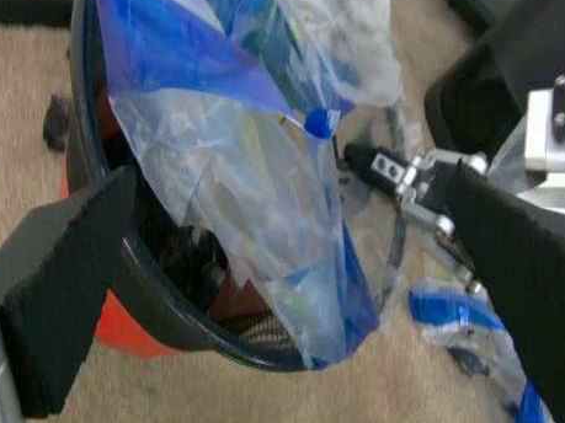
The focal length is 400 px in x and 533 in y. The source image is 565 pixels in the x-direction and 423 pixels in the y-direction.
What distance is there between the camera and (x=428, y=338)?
65.4 centimetres

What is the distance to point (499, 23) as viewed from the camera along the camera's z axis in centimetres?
76.5

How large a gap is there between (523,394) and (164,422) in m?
0.528

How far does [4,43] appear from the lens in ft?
1.600

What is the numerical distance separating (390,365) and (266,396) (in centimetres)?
21.1

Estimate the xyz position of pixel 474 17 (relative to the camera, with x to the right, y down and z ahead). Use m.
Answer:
(0.510, -0.388, 1.073)

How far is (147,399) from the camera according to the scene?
0.440m

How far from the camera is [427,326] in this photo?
25.41 inches

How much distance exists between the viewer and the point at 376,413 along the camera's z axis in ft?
1.887

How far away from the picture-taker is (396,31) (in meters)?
0.966

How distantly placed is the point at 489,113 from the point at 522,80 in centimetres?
6.8

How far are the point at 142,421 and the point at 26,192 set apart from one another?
242 millimetres

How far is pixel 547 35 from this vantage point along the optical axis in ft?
2.250

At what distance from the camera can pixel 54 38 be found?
0.525m

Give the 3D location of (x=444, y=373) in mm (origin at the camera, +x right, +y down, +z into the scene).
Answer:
(256, 191, 659)

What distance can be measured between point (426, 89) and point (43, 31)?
30.88 inches

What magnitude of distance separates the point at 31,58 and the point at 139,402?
0.364 meters

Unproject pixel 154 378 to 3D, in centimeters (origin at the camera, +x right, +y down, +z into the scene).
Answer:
(-14.6, 14.2, 45.1)
